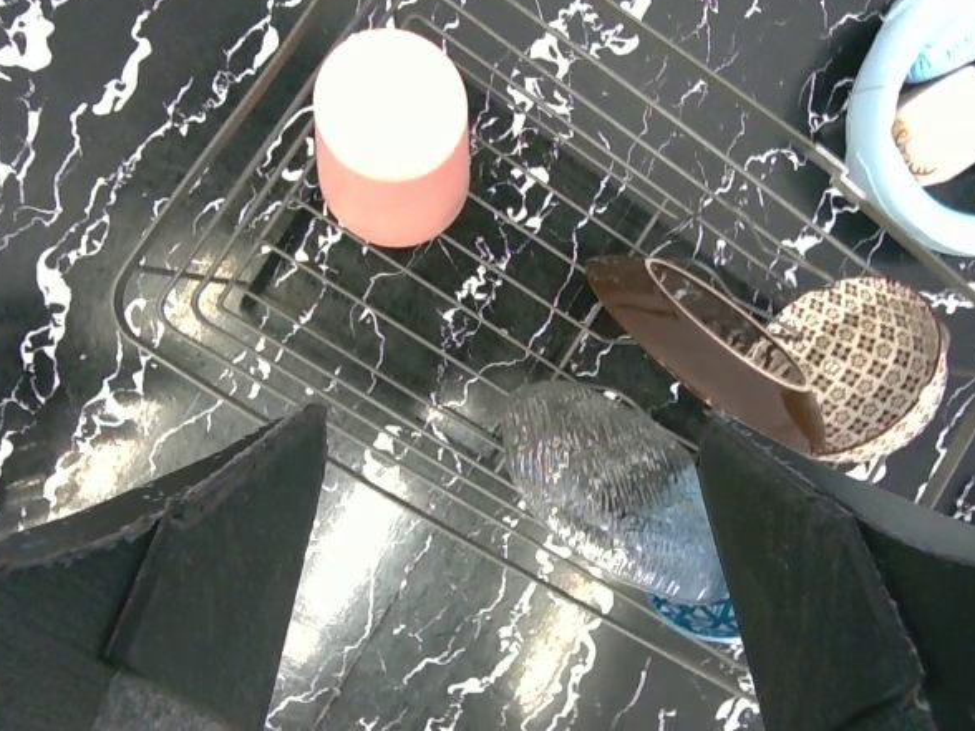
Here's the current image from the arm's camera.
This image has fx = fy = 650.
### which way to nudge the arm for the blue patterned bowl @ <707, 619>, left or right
Right.

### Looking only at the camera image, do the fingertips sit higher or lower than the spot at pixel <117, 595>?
The fingertips are higher in the camera image.

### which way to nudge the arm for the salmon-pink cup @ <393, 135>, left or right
Left.

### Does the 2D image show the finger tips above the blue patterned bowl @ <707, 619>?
Yes.

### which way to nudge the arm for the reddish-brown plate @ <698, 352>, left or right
Right.

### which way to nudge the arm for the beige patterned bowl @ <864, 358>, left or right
Right.

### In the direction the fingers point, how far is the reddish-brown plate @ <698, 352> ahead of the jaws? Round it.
Approximately 11 cm.

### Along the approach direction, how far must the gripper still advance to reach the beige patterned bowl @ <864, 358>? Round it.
17 cm or so.

